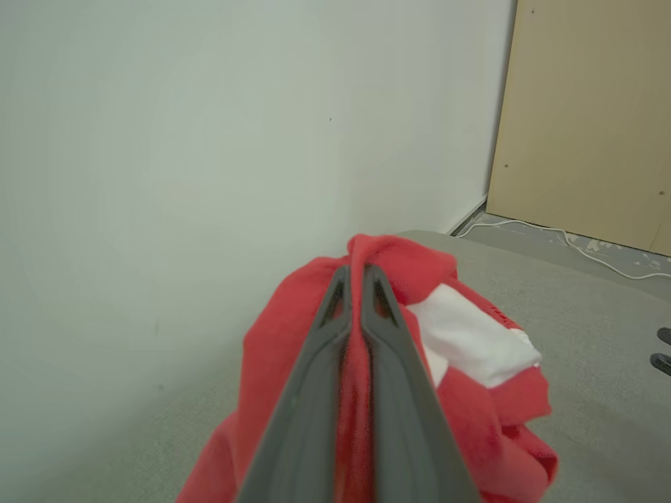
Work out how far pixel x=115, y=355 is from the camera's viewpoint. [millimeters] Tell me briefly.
Pixel x=115, y=355 lies at roughly 435 mm from the camera.
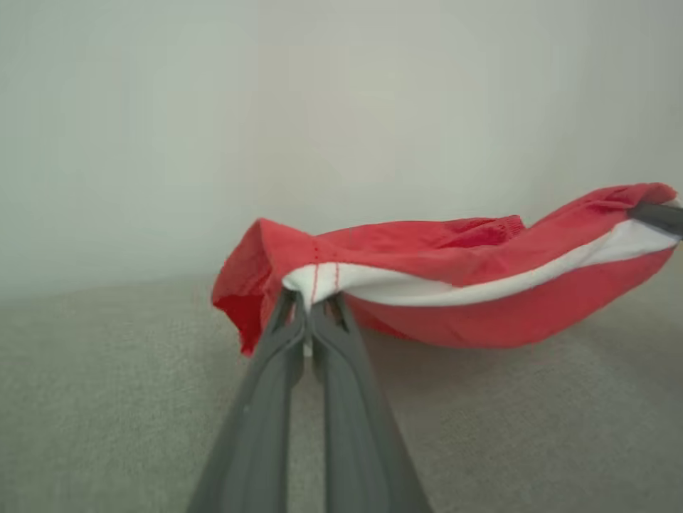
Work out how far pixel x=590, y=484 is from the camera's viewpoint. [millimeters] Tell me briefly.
Pixel x=590, y=484 lies at roughly 182 mm from the camera.
